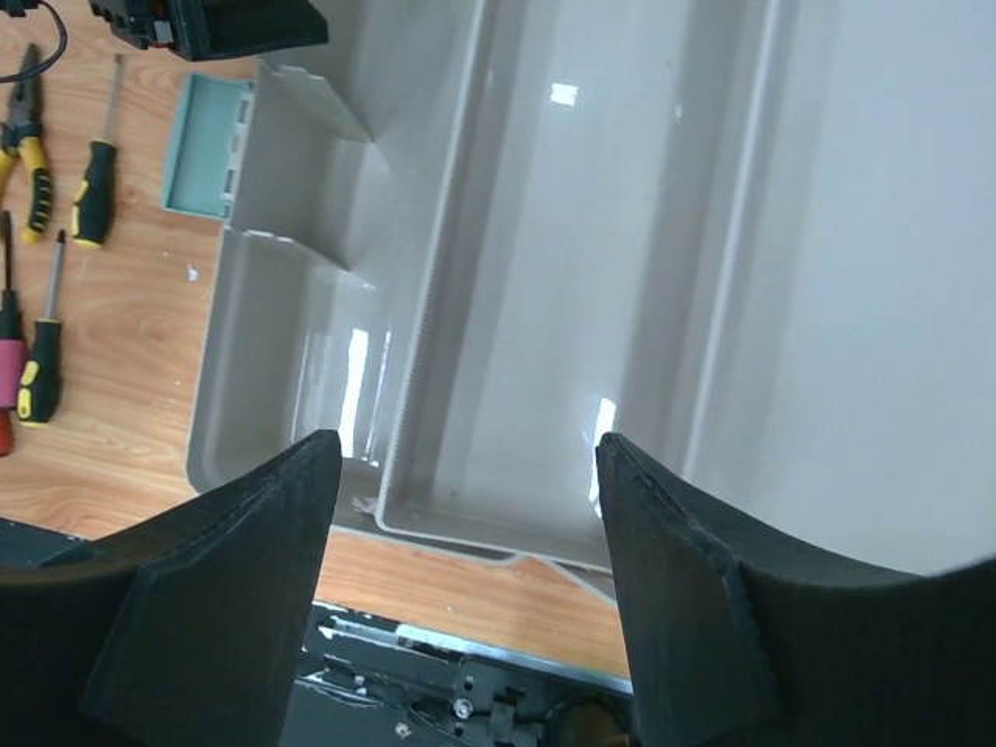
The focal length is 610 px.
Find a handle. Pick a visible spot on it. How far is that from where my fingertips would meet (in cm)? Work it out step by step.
Where the fingertips would meet: at (467, 449), depth: about 14.9 cm
Handle: at (95, 198), depth: about 46.5 cm
Forward = object depth - fingertip depth = 46.5 - 14.9 = 31.6 cm
Right of the fingertips: about -30.3 cm
Down from the fingertips: about -15.3 cm
Straight-line distance = sqrt(forward^2 + right^2 + down^2) = sqrt(31.6^2 + (-30.3)^2 + (-15.3)^2) = 46.4 cm
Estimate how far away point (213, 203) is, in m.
0.379
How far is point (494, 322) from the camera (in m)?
0.322
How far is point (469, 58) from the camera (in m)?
0.327
